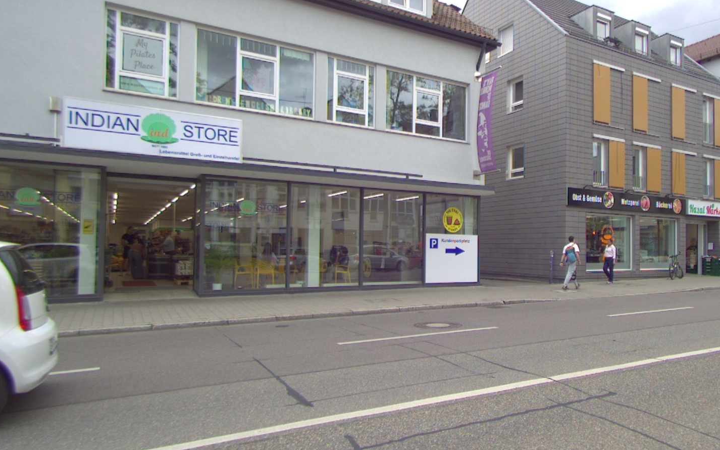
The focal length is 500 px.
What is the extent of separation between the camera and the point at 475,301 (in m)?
12.1

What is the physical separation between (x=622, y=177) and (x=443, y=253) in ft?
30.0

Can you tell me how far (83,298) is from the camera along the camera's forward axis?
4.32m

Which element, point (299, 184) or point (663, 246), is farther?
point (663, 246)

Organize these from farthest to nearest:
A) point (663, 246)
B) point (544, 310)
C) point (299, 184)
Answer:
1. point (663, 246)
2. point (299, 184)
3. point (544, 310)

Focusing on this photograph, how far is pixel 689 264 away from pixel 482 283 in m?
14.2

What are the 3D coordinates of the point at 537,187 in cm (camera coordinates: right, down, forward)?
(705, -142, 1909)

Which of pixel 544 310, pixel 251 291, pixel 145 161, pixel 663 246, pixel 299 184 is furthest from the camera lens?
pixel 663 246

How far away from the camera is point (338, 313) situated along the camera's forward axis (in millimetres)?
10138

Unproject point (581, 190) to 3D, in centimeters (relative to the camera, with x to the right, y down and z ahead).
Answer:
(844, -129, 1823)

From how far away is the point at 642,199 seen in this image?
19.8 m

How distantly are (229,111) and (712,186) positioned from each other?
72.4ft

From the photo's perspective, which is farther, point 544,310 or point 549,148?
point 549,148

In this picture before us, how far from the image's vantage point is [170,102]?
41.1 feet

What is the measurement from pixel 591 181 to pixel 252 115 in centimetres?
1286

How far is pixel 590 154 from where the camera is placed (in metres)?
20.8

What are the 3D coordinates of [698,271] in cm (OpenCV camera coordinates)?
(1539, 202, 2115)

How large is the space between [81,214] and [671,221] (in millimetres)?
22275

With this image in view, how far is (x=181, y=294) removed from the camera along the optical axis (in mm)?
12234

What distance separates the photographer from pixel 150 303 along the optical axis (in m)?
10.9

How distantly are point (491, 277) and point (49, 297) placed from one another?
1614 cm

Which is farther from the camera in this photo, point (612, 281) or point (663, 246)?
point (663, 246)

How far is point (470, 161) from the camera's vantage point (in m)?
16.4
